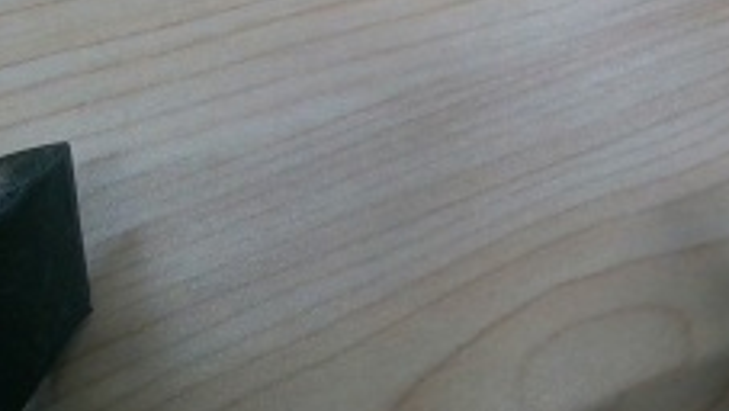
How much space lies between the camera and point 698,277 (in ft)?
0.326

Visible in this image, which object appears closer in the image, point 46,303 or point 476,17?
point 46,303

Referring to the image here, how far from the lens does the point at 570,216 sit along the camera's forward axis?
10.2 cm

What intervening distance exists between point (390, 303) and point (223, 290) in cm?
2.3

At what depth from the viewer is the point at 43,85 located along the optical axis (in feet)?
0.358

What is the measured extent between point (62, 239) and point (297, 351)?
3.4 centimetres

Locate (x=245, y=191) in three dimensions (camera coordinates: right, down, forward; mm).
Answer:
(-18, -2, 103)

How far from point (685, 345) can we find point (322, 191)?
5.4 centimetres

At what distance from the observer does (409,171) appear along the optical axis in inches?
4.12

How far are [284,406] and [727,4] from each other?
97 millimetres

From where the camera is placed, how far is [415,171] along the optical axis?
0.105 meters

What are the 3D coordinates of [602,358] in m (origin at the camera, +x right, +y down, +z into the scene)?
(0.032, 0.020, 0.095)

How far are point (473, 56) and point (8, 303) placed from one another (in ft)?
0.248

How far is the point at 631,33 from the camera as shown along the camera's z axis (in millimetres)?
114

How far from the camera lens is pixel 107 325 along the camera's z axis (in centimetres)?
9.6

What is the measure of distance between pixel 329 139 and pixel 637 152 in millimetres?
47

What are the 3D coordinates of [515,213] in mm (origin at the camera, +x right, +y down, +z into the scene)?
(22, 1, 102)

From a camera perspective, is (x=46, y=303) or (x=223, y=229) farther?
(x=223, y=229)

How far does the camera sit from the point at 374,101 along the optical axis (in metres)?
0.109

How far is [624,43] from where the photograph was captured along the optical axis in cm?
11.3

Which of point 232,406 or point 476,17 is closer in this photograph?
point 232,406
